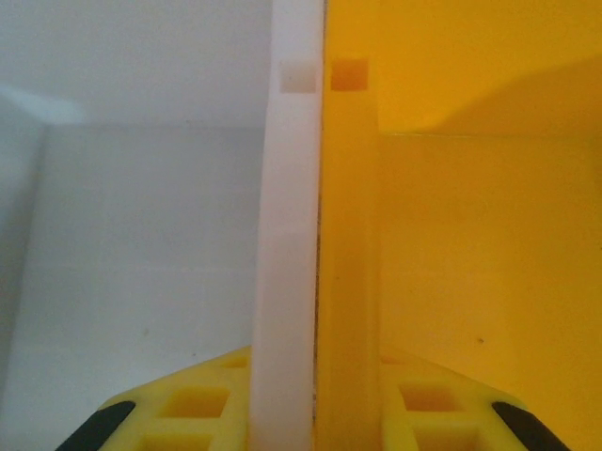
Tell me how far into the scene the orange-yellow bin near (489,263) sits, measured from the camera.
0.136 m
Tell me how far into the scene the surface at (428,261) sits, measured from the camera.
0.137 m
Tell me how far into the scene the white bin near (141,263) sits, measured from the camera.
0.147 m
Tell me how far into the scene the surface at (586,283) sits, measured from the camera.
0.134 m
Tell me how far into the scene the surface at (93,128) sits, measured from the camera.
0.156 m
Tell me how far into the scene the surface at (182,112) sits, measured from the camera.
0.148 m
